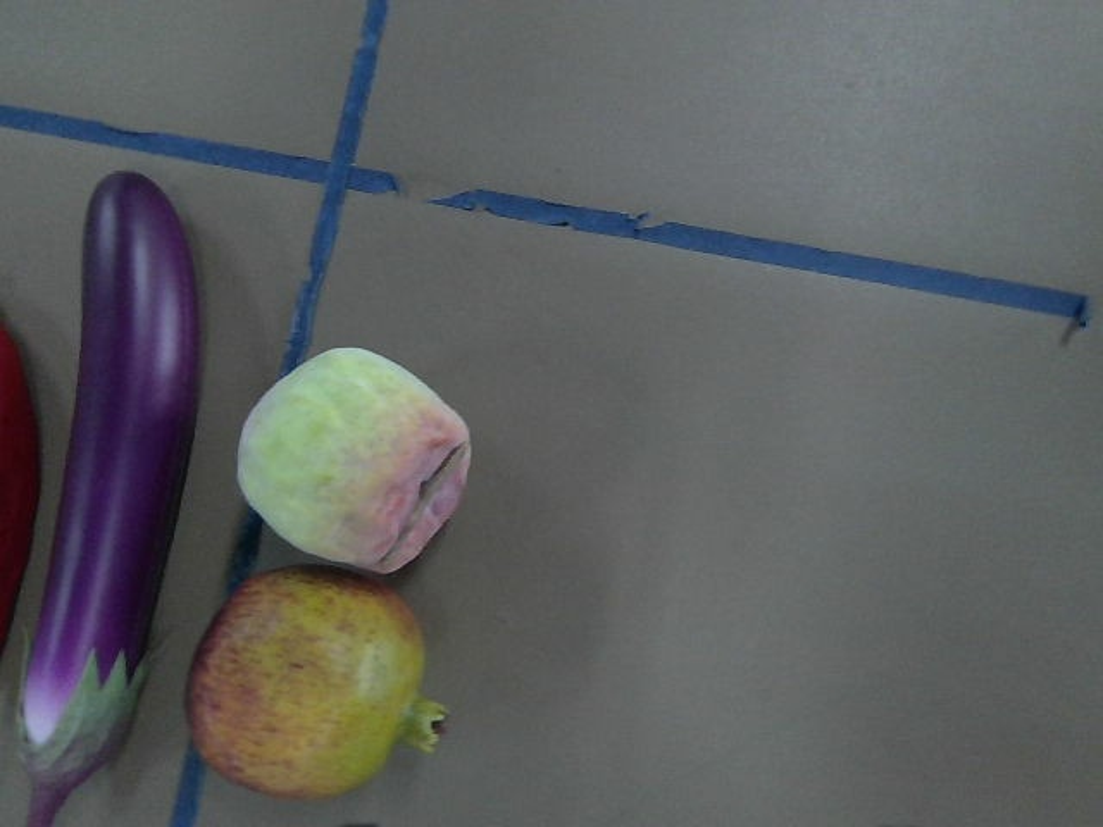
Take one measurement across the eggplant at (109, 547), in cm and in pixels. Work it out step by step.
True span ≈ 23.4 cm
Opposite edges: (78, 784), (158, 188)
Apparent span = √((158 - 78)² + (784 - 188)²) = 601 px
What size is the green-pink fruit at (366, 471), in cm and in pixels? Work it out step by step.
True span ≈ 7.8 cm
Opposite edges: (270, 390), (437, 531)
Apparent span = √((437 - 270)² + (531 - 390)²) = 219 px
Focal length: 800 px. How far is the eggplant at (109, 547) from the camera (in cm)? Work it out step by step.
Depth = focal length · true span / apparent span = 800 · 23.4 / 601 = 31.1 cm
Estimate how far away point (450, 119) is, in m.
0.341
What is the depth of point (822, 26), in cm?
33.3
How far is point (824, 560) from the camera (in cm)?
31.1
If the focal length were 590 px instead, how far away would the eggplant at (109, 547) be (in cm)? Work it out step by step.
Depth = focal length · true span / apparent span = 590 · 23.4 / 601 = 23.0 cm
